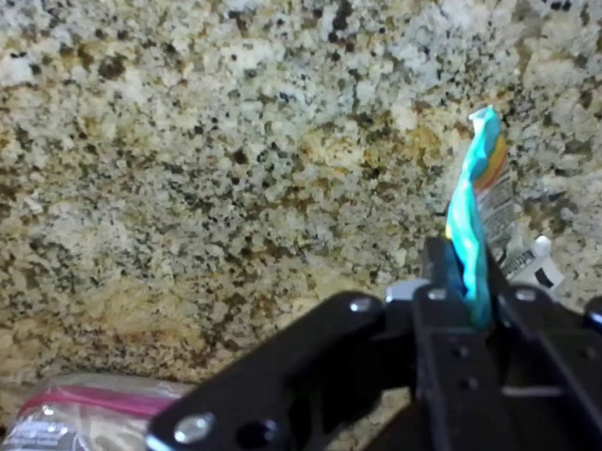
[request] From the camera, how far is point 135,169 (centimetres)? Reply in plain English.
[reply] About 32.6 cm.
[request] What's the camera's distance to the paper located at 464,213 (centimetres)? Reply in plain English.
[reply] Its depth is about 14.7 cm.
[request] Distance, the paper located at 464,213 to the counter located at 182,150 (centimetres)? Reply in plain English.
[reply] Around 20.9 cm.
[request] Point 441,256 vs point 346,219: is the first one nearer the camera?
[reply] Yes.
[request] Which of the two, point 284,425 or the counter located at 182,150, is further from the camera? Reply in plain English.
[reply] The counter located at 182,150 is deeper.
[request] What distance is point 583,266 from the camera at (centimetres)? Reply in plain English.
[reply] It's roughly 32.0 cm from the lens.
